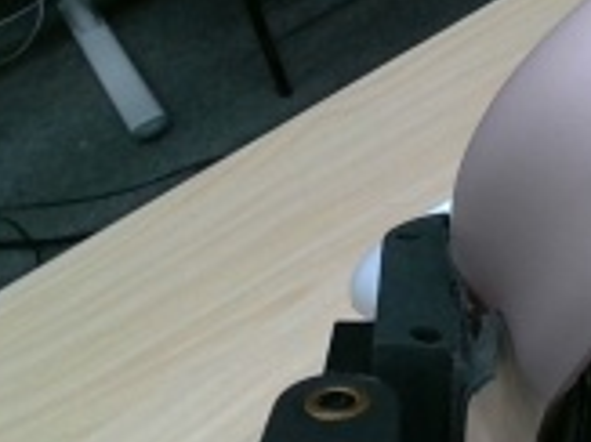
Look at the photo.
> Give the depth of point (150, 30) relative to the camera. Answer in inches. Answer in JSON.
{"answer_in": 66.7}
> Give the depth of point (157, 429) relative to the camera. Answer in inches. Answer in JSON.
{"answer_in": 15.1}
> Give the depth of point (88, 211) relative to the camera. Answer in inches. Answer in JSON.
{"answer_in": 55.6}
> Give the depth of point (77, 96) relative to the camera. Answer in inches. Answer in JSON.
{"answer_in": 63.7}
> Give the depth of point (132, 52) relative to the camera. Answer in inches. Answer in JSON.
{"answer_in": 65.5}
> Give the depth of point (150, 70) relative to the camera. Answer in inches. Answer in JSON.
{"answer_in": 63.5}
